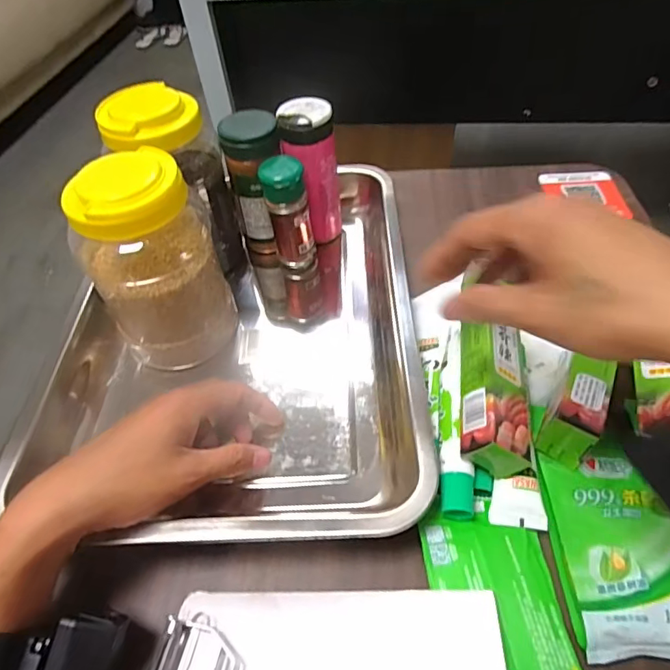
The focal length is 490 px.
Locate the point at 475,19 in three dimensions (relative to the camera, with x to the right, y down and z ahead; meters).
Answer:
(0.316, -0.708, 1.095)

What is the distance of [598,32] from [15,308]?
1.72 meters

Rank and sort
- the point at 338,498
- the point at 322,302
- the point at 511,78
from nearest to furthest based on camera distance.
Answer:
the point at 338,498 → the point at 322,302 → the point at 511,78

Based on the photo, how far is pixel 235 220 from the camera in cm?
50.8

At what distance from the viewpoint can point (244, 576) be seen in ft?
1.05

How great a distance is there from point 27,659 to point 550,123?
4.301ft

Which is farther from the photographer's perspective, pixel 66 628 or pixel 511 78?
pixel 511 78

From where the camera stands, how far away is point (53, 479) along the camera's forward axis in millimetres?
263

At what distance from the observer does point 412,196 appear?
57.1 centimetres

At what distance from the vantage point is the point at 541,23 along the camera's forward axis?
1054mm

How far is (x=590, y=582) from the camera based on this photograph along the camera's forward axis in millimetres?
284

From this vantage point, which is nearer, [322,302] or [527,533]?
[527,533]

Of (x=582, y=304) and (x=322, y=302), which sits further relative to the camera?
(x=322, y=302)

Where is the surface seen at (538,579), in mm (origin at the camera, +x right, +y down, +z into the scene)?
(122, 146, 292)

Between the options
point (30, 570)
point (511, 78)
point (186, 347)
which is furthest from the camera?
point (511, 78)

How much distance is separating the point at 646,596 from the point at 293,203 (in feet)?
1.27

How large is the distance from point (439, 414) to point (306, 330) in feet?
0.91

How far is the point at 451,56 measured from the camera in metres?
1.15

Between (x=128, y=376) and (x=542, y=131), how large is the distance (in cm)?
113.8

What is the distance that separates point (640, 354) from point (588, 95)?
3.696 feet

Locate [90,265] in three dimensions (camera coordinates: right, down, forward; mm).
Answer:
(-190, -54, 379)

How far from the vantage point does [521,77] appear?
1.14 meters

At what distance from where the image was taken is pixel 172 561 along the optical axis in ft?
1.08
